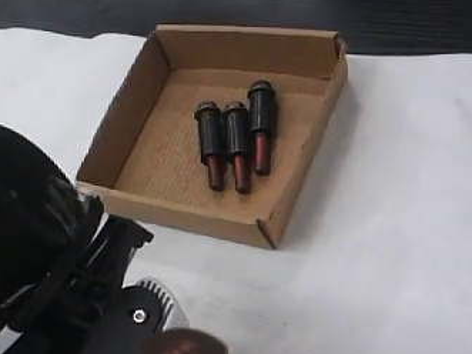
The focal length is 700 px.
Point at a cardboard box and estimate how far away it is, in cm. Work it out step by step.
Location: (141, 163)
Edges: (171, 226), (251, 29)
Apparent span = sqrt((251 - 171)^2 + (226 - 29)^2) = 213 px
Actual span: about 15.9 cm
Distance = focal length * actual span / apparent span = 700 * 15.9 / 213 = 52.3 cm
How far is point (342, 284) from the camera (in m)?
0.440
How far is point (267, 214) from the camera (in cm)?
43.7
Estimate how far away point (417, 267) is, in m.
0.427
